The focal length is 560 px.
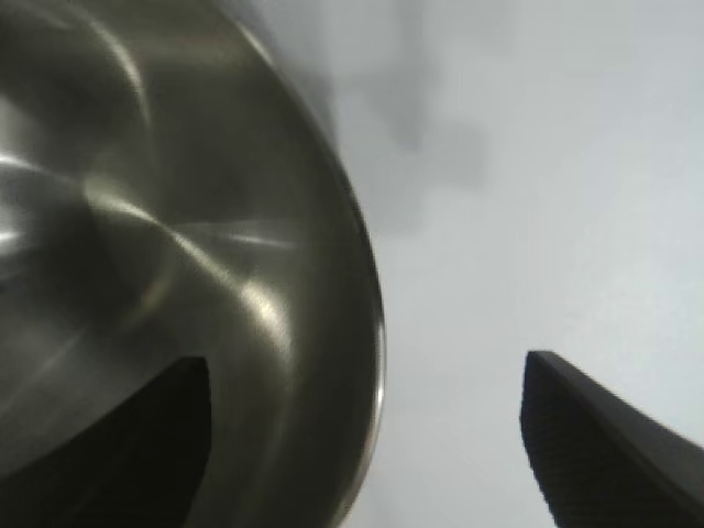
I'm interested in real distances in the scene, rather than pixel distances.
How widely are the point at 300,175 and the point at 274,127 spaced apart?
17mm

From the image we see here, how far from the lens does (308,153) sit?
0.173m

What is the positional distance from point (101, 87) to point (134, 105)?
12 millimetres

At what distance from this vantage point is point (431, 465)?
0.194m

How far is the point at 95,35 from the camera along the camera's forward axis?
0.174 m

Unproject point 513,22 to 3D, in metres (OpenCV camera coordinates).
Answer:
(0.043, -0.063, 0.156)

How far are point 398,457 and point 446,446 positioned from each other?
17mm

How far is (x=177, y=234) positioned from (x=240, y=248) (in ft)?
0.071

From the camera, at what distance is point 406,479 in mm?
196

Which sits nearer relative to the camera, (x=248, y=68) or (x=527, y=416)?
(x=527, y=416)

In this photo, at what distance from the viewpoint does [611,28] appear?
0.504ft

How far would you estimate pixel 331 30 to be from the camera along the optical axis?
0.164 m

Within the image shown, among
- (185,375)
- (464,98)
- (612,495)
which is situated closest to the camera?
(612,495)

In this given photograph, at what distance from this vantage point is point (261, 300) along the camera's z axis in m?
0.186

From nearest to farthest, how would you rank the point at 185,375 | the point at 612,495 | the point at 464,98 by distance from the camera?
the point at 612,495 < the point at 185,375 < the point at 464,98

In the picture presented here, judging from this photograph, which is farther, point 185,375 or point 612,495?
point 185,375

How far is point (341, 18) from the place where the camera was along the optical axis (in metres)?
0.163

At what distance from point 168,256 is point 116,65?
62mm

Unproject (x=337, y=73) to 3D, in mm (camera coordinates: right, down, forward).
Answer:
(-5, -52, 166)

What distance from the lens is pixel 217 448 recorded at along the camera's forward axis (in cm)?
20.0

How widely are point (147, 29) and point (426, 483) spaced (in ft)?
0.565

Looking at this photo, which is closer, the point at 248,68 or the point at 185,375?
the point at 185,375

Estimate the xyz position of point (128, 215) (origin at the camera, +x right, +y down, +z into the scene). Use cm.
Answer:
(-7.5, -1.2, 18.7)
